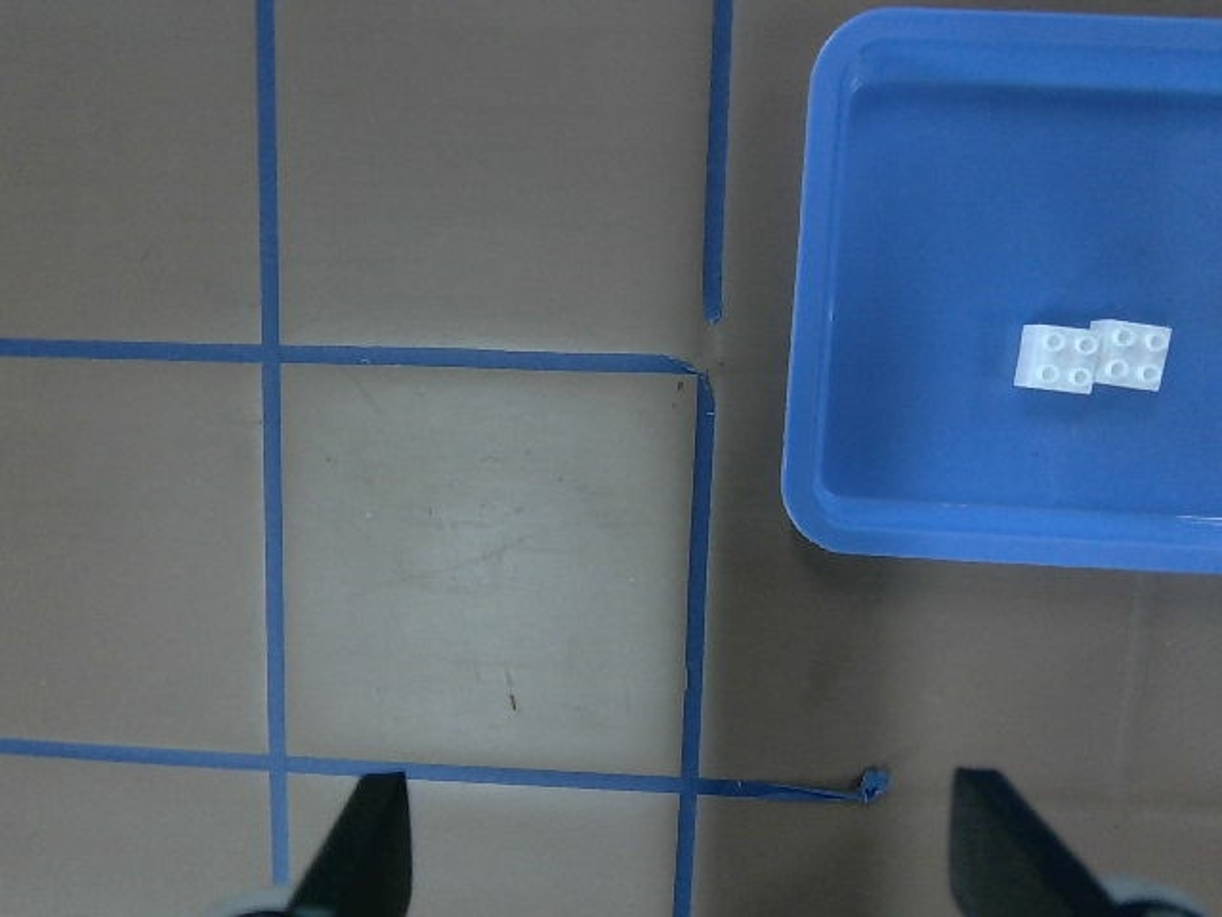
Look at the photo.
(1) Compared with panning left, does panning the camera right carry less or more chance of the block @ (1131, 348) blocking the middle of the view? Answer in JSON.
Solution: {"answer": "more"}
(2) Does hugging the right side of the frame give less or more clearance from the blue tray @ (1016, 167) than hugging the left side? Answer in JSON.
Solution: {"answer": "less"}
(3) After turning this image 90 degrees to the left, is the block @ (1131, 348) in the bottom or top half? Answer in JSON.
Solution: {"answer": "top"}
